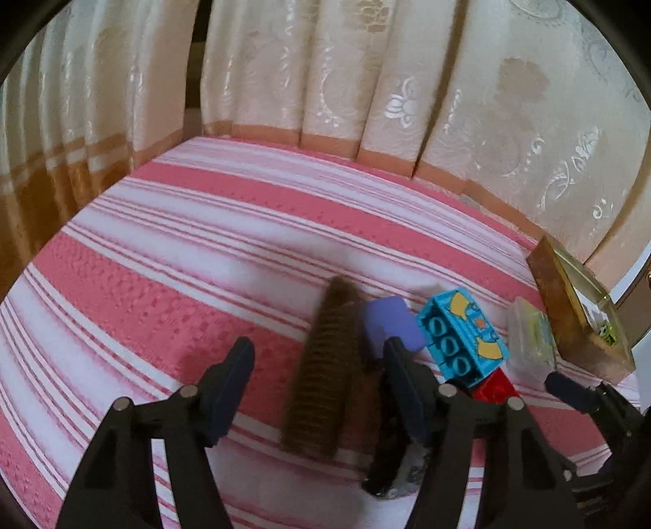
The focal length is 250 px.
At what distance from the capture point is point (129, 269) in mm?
151

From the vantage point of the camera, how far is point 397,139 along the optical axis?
320 mm

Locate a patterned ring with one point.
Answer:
(401, 468)

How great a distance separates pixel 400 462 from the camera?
0.080m

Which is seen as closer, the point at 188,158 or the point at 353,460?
the point at 353,460

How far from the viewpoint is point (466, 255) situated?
24.9 centimetres

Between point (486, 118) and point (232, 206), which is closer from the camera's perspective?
point (232, 206)

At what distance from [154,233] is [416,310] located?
22.7 centimetres

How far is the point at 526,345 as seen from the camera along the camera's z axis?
0.145 metres

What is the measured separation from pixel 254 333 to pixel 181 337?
45mm

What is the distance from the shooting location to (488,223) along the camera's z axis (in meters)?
0.341

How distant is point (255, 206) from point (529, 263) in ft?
1.295

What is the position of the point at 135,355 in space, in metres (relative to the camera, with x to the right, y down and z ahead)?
(-0.108, 0.045, 0.112)

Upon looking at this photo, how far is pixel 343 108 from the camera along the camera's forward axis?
1.020ft

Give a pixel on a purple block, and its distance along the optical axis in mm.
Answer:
(389, 324), 141 mm

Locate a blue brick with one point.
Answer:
(464,338)

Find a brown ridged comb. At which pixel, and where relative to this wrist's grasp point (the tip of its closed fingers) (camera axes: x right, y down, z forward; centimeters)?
(326, 374), offset (0.4, 0.8, -2.5)

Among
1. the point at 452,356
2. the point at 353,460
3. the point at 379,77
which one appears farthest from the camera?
the point at 379,77

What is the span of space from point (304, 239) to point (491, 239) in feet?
0.935

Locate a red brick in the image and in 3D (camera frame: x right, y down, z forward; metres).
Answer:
(494,387), at (0.110, 0.067, 0.115)

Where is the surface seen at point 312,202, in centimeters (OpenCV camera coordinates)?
(-0.6, -8.0, 25.4)

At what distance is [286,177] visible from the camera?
28.5cm
